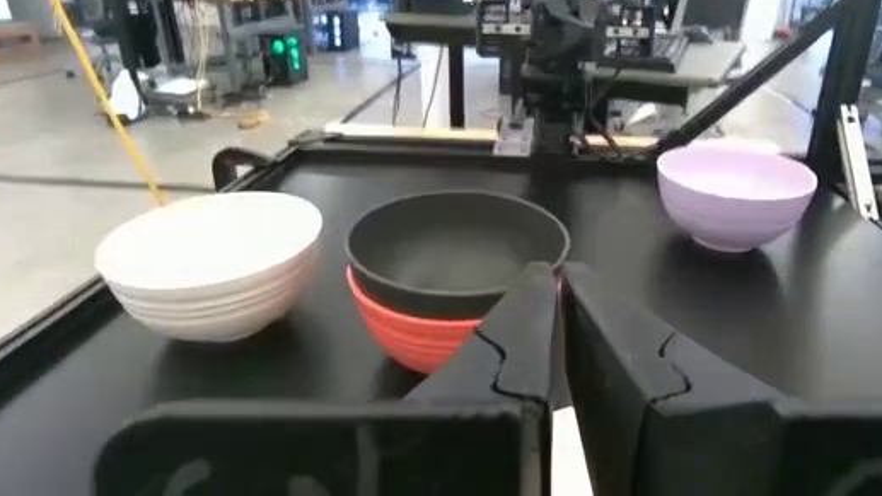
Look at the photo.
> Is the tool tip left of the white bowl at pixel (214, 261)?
no
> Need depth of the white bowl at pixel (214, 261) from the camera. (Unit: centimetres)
45.7 centimeters
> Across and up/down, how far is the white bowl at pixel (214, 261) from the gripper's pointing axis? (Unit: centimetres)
left: 25.6 centimeters / down: 15.3 centimeters
